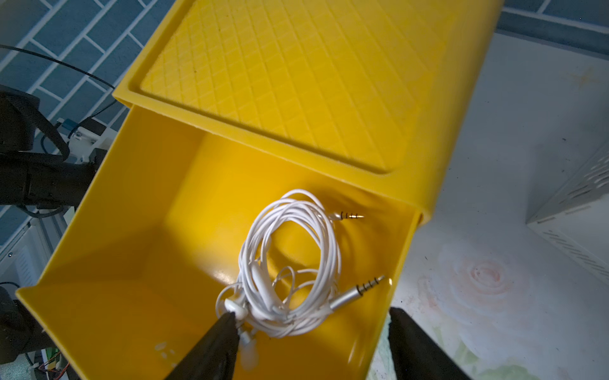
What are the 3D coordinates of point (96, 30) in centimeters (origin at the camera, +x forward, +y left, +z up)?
(42.4, 41.7, 30.8)

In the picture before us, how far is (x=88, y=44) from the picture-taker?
42.4 centimetres

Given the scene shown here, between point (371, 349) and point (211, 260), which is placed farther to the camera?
point (211, 260)

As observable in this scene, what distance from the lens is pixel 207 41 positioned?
0.413 ft

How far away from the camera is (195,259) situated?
0.554ft

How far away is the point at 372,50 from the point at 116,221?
19.7 cm

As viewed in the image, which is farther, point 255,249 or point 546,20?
point 546,20

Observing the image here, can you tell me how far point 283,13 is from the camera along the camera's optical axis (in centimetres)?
11.5

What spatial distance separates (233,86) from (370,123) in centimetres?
7.3

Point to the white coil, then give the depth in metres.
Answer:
(259, 280), 0.125 metres

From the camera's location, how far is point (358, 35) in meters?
0.097

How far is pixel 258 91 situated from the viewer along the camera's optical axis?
0.340ft

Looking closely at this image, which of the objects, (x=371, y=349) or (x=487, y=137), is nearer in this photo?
(x=371, y=349)

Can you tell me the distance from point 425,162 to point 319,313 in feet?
0.304

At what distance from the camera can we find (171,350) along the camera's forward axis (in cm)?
13.3

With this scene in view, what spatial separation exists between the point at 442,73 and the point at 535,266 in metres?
0.269

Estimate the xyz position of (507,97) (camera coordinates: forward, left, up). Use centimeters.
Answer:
(29.1, -27.3, 12.7)

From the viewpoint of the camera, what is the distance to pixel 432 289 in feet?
0.817
